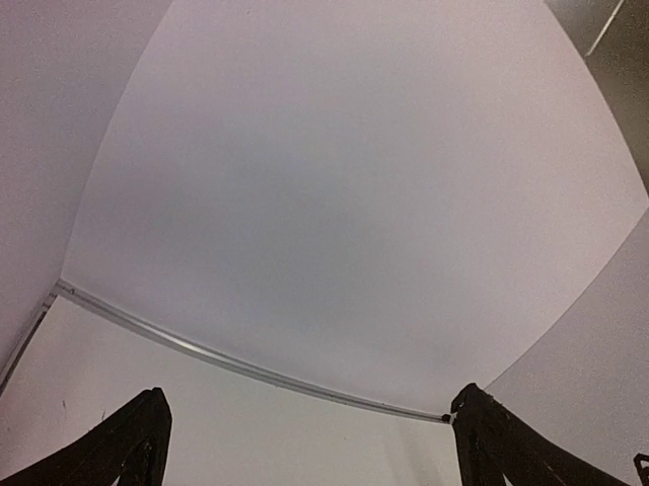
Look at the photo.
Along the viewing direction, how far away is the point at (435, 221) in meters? Depth: 0.60 metres.
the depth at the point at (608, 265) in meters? Roughly 0.75 metres from the viewpoint.
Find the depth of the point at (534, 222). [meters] That's 0.63 metres.
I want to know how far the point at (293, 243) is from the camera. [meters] About 0.58 metres from the camera.
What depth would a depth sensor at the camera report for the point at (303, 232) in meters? Roughly 0.57 metres.
